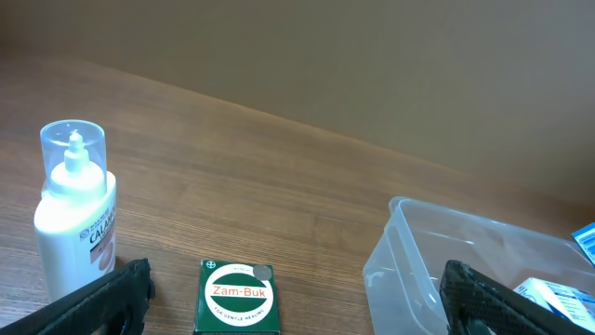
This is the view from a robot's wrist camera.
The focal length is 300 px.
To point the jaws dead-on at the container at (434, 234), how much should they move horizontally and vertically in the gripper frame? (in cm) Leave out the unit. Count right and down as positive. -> [+14.4, +13.0]
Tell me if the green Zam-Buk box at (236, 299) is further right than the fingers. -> no
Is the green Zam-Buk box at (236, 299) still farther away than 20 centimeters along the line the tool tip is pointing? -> no
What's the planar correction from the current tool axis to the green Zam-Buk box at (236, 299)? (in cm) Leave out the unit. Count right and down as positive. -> [-4.9, +12.5]
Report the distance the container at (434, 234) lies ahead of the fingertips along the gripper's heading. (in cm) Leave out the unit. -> 18.4
